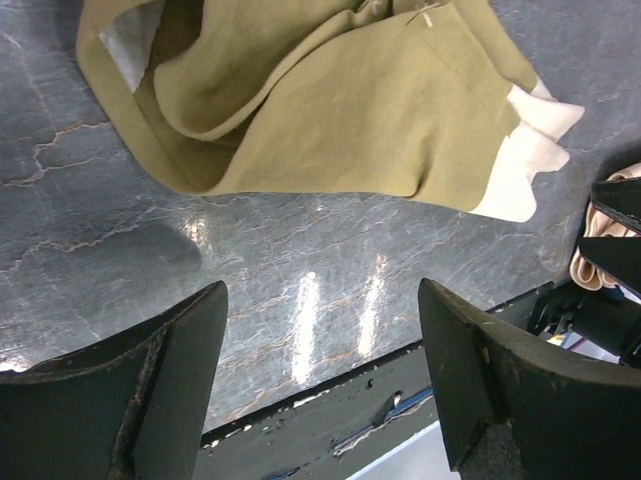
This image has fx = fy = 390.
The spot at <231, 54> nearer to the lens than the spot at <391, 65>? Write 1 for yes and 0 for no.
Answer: 1
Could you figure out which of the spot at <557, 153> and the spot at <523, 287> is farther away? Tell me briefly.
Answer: The spot at <523, 287> is farther.
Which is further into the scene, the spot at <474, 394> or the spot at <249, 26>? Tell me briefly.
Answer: Farther: the spot at <249, 26>
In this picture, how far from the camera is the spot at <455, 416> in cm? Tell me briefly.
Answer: Roughly 10.8 centimetres from the viewpoint.
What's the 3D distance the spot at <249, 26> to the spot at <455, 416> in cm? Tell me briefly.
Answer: Best guess: 13.1 centimetres.
